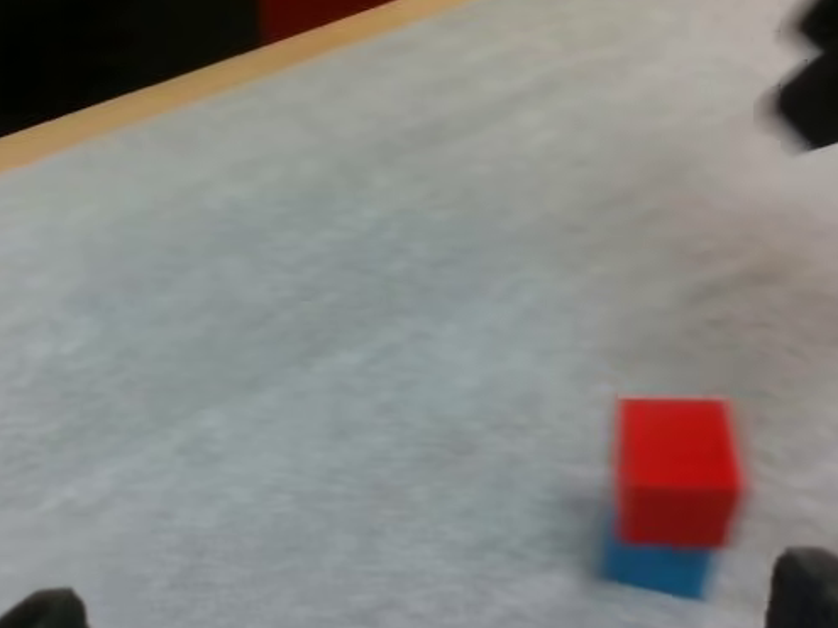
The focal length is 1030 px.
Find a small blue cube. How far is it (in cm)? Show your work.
Position in the image: (661, 569)
Edge pixels: (605, 546), (710, 572)
Size in pixels = √((710 − 605)² + (572 − 546)²) = 108 px
Actual size ≈ 3.7 cm
Distance = focal length × actual size ÷ size in pixels = 1030 × 3.7 ÷ 108 = 35.3 cm
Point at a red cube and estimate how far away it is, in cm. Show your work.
Position in the image: (679, 469)
Edge pixels: (679, 400), (679, 545)
Size in pixels = 545 − 400 = 145 px
Actual size ≈ 5.1 cm
Distance = focal length × actual size ÷ size in pixels = 1030 × 5.1 ÷ 145 = 36.2 cm
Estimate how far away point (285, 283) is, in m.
0.515
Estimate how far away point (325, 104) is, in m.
0.624
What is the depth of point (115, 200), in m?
0.577
